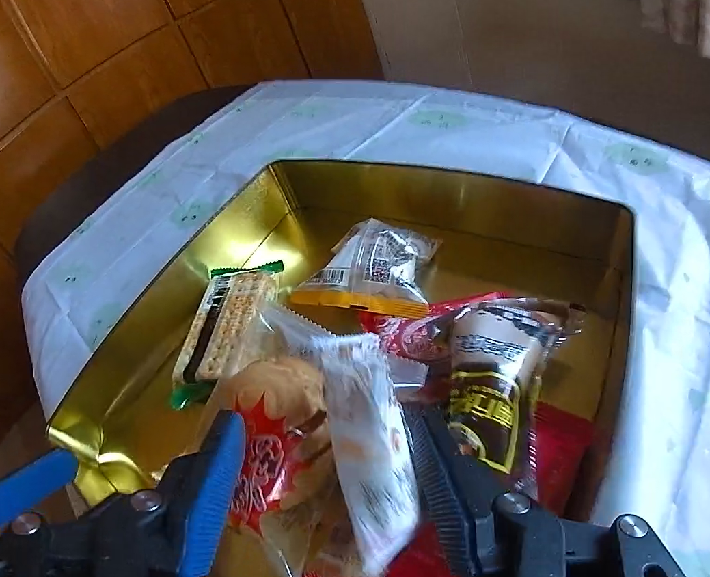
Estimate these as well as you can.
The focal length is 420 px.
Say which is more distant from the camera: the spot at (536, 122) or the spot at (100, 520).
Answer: spot at (536, 122)
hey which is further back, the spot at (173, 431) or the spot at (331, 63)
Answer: spot at (331, 63)
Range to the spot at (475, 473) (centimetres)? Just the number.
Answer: 8.6
